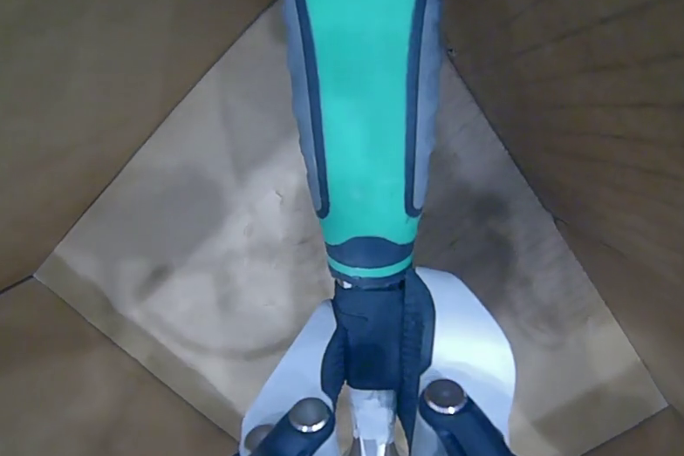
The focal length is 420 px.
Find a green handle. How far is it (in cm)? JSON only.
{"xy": [362, 10], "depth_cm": 6.7}
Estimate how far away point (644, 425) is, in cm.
24.5
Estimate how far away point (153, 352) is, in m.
0.228
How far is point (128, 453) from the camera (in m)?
0.197
